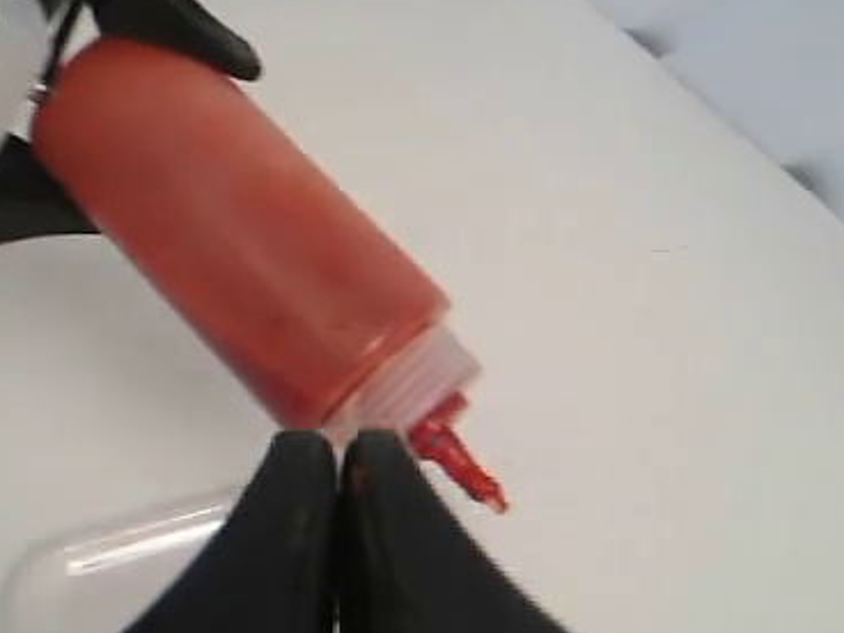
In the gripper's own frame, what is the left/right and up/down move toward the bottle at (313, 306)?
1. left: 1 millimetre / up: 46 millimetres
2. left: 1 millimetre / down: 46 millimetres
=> 2
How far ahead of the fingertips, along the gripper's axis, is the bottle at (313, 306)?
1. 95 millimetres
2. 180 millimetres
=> 2
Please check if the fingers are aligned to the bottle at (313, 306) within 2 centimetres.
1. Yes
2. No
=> 2
